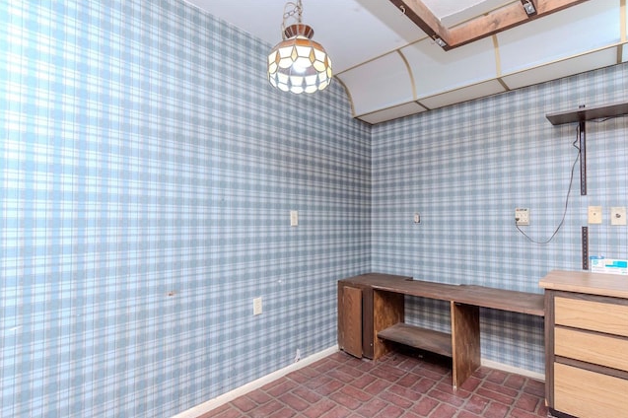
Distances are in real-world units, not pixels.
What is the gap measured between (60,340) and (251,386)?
131 cm

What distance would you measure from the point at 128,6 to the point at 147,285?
161cm

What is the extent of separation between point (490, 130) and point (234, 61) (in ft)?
7.27

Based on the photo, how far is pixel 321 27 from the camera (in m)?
2.32

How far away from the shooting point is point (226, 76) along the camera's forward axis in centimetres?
229

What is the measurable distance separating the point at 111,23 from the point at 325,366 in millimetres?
2877

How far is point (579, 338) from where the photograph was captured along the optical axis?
6.14 feet

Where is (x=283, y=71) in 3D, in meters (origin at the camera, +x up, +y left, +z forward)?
(0.66, 0.15, 1.53)

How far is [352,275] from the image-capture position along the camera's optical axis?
3.30m

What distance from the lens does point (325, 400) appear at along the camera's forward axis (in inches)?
88.3

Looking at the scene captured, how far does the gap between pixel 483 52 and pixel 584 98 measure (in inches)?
31.7

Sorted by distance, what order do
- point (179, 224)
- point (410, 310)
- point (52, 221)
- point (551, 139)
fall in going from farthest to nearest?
point (410, 310) > point (551, 139) > point (179, 224) > point (52, 221)

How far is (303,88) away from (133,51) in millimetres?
1055

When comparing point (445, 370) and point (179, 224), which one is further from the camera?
point (445, 370)

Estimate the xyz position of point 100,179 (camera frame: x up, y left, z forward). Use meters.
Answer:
(0.16, 1.16, 1.72)

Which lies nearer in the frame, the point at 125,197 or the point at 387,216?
the point at 125,197

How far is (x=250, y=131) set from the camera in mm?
2436

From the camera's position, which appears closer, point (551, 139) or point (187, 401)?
point (187, 401)

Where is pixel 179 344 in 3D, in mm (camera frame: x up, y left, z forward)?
(-856, 847, 2013)

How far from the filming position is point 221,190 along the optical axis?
7.37ft

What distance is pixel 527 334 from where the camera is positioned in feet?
8.39

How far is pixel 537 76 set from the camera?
241 cm

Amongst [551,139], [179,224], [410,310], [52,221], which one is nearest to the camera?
[52,221]
